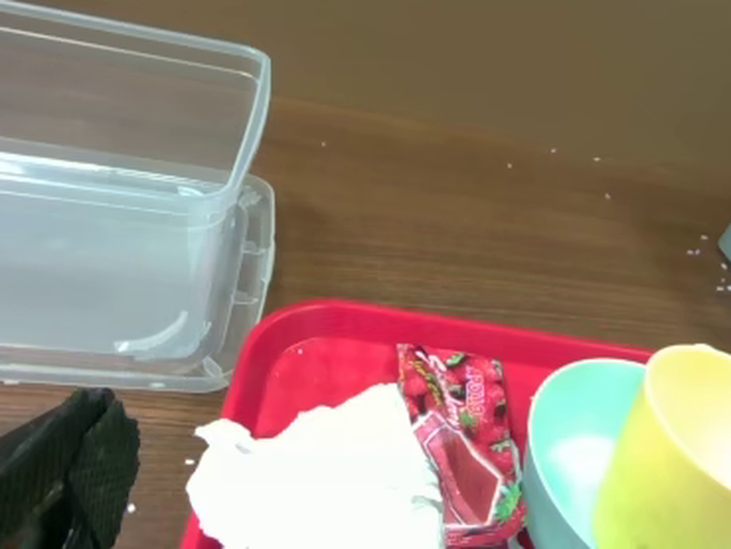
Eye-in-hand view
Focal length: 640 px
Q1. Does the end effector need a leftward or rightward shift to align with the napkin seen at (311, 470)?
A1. left

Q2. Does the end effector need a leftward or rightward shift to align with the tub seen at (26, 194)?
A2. left

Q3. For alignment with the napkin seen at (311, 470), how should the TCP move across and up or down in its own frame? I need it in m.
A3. left by 0.055, down by 0.154

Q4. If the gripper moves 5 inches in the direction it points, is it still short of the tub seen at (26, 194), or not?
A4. yes

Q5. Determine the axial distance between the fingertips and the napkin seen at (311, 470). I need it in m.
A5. 0.122

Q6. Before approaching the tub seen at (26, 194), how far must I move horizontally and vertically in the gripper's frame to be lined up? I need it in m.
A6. left by 0.242, down by 0.092

